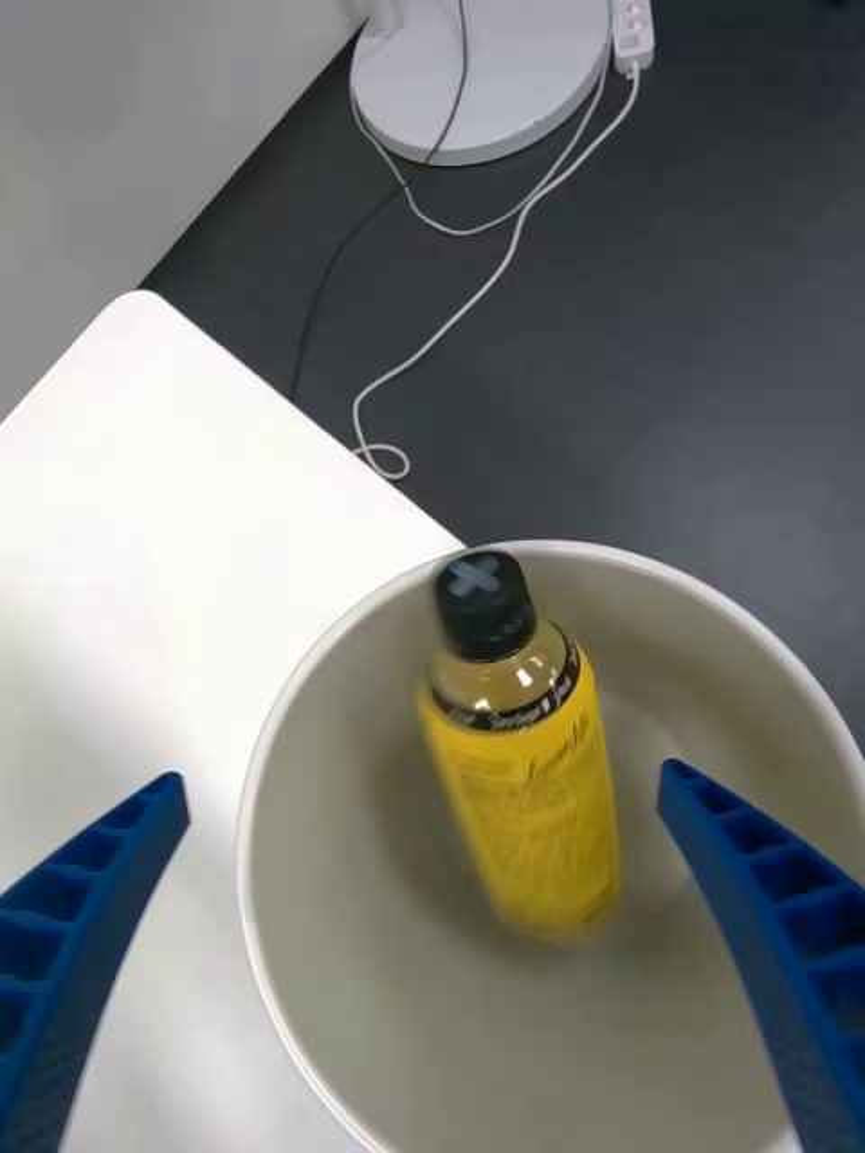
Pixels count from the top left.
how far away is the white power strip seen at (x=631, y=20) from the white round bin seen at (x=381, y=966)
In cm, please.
176.4

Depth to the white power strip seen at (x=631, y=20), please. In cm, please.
141.0

